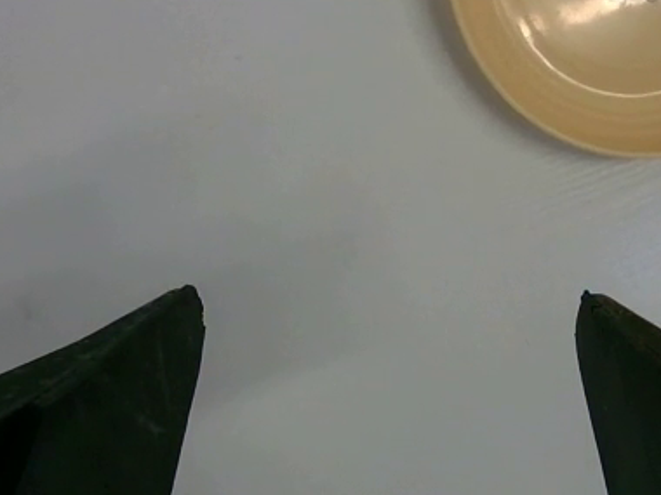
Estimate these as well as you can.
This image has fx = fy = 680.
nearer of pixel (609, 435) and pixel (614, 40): pixel (609, 435)
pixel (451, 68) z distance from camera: 33.0 centimeters
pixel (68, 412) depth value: 9.7 centimeters
